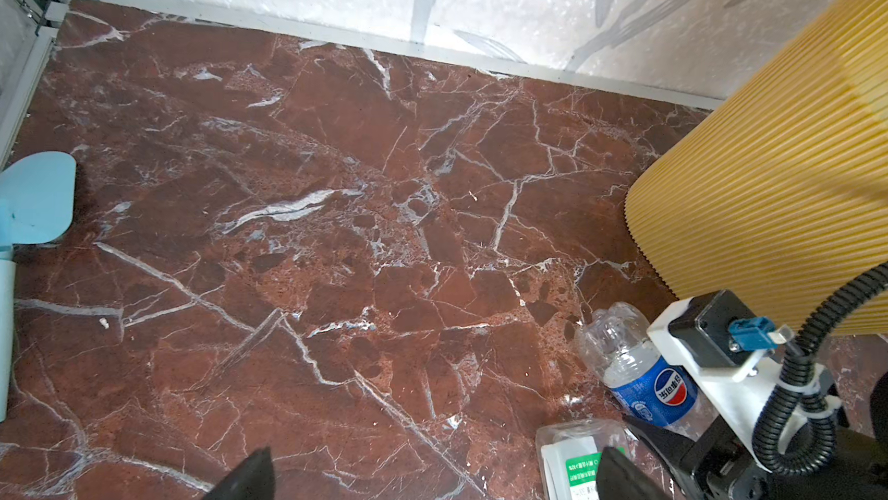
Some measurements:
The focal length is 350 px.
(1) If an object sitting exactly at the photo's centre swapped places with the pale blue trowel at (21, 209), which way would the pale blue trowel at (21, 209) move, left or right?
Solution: Right.
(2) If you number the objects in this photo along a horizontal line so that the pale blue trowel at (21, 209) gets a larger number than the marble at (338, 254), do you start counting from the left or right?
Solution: Right.
